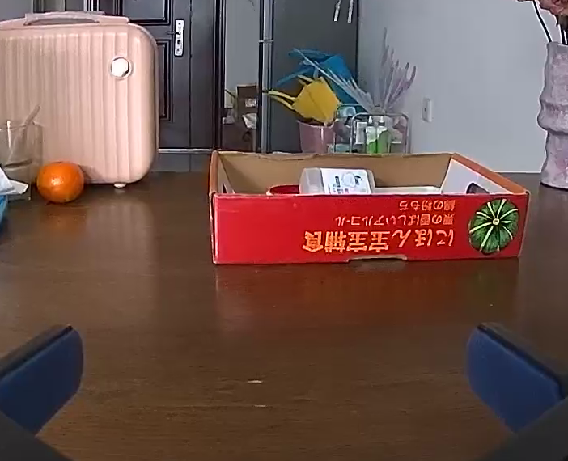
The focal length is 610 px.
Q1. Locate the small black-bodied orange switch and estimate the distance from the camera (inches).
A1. This photo doesn't show any small black-bodied orange switch.

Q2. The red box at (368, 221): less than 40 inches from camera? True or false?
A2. true

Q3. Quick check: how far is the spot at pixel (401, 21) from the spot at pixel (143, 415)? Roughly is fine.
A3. Approximately 98 inches.

